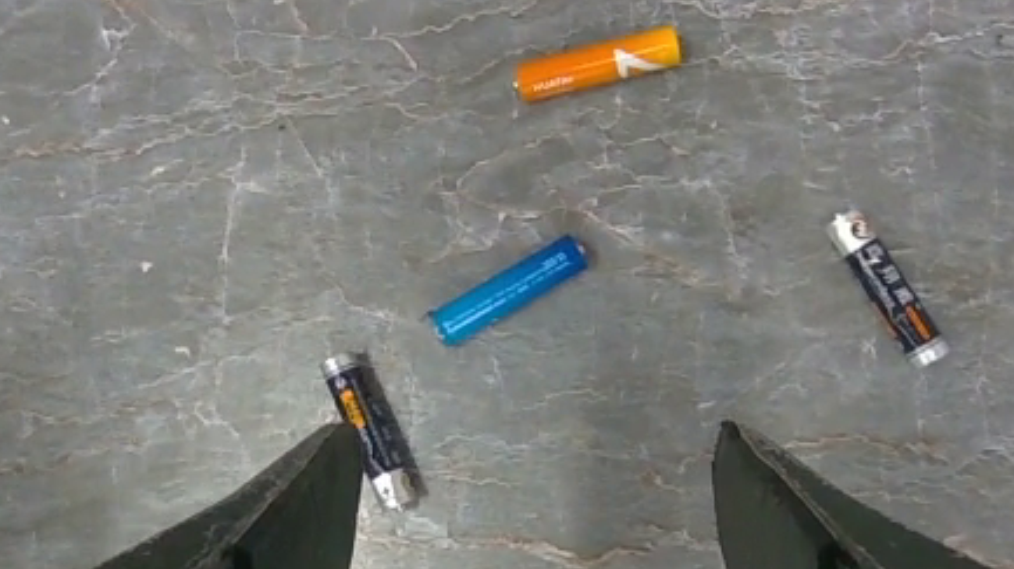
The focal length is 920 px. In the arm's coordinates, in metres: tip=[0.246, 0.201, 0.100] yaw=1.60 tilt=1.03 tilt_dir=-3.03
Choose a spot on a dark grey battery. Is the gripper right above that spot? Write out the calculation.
Dark grey battery: at (375, 410)
Spot straight below the gripper: (579, 454)
Error right in the picture ≈ -0.052 m
Error up in the picture ≈ 0.011 m
Picture right, in the arm's axes = (cos(yaw), sin(yaw)) = (cos(1.60), sin(1.60)) = (-0.029, 1.000)
Picture up, in the arm's axes = (-sin(yaw), cos(yaw)) = (-1.000, -0.029)
Move = error right · picture right + error up · picture up = -0.052 · (-0.029, 1.000) + 0.011 · (-1.000, -0.029) = (-0.009, -0.052) m
Target = tip + move = (0.246, 0.201) + (-0.009, -0.052) = (0.237, 0.149) m
Length of the move = √((-0.009)² + (-0.052)²) = 0.053 m
Lined up (within 0.02 m)? 0.053 ≥ 0.02, so no
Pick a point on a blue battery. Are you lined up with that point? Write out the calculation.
Blue battery: at (558, 263)
Spot straight below the gripper: (579, 454)
Error right in the picture ≈ -0.004 m
Error up in the picture ≈ 0.047 m
Picture right, in the arm's axes = (cos(yaw), sin(yaw)) = (cos(1.60), sin(1.60)) = (-0.029, 1.000)
Picture up, in the arm's axes = (-sin(yaw), cos(yaw)) = (-1.000, -0.029)
Move = error right · picture right + error up · picture up = -0.004 · (-0.029, 1.000) + 0.047 · (-1.000, -0.029) = (-0.047, -0.005) m
Target = tip + move = (0.246, 0.201) + (-0.047, -0.005) = (0.199, 0.196) m
Length of the move = √((-0.047)² + (-0.005)²) = 0.047 m
Lined up (within 0.02 m)? 0.047 ≥ 0.02, so no
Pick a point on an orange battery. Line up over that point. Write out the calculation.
Orange battery: at (635, 55)
Spot straight below the gripper: (579, 454)
Error right in the picture ≈ 0.017 m
Error up in the picture ≈ 0.101 m
Picture right, in the arm's axes = (cos(yaw), sin(yaw)) = (cos(1.60), sin(1.60)) = (-0.029, 1.000)
Picture up, in the arm's axes = (-sin(yaw), cos(yaw)) = (-1.000, -0.029)
Move = error right · picture right + error up · picture up = 0.017 · (-0.029, 1.000) + 0.101 · (-1.000, -0.029) = (-0.101, 0.014) m
Target = tip + move = (0.246, 0.201) + (-0.101, 0.014) = (0.145, 0.215) m
Length of the move = √((-0.101)² + 0.014²) = 0.102 m
Lined up before moving (within 0.02 m)? 0.102 ≥ 0.02, so no
